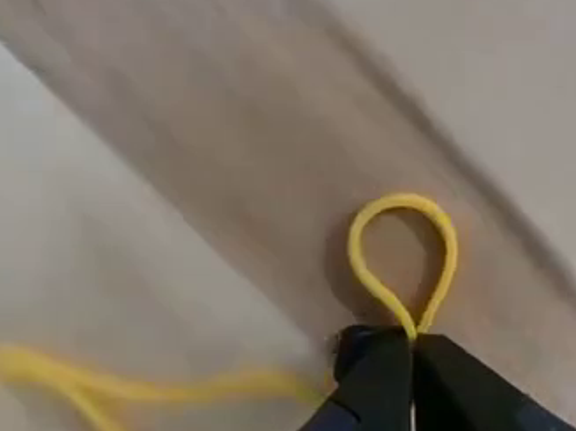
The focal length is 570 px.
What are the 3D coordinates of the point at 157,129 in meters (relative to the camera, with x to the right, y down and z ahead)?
(-0.020, -0.013, 0.092)

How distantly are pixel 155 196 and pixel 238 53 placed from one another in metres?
0.026

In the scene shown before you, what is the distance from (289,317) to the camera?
99 mm

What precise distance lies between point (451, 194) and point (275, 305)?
0.035 metres

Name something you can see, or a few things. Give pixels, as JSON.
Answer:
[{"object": "yellow band", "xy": [402, 266]}]

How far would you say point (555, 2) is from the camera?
82mm

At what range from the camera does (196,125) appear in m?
0.092

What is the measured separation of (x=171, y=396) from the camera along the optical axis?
104 millimetres

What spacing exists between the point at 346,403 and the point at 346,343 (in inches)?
1.04

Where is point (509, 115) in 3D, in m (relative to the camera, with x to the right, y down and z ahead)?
(0.035, -0.016, 0.087)

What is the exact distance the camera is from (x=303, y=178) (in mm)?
92

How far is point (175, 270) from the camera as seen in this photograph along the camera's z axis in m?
0.098

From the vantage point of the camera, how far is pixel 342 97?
89 millimetres

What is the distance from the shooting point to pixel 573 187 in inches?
3.49

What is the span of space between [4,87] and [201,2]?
0.033 m
